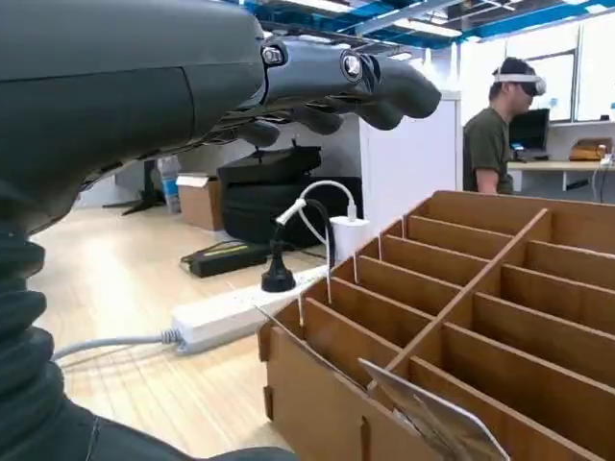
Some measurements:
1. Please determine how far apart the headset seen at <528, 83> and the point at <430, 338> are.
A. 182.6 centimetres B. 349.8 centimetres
A. 182.6 centimetres
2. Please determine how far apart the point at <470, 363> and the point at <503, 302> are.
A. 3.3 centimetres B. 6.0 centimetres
A. 3.3 centimetres
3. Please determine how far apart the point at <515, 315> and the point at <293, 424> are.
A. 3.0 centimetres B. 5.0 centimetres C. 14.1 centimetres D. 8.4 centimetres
C. 14.1 centimetres
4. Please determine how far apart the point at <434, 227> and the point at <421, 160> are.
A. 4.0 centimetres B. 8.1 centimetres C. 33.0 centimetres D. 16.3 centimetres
C. 33.0 centimetres
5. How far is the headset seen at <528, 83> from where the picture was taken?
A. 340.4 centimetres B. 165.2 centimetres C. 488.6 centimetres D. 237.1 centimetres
B. 165.2 centimetres
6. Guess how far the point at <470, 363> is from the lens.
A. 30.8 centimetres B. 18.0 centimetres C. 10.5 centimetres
B. 18.0 centimetres
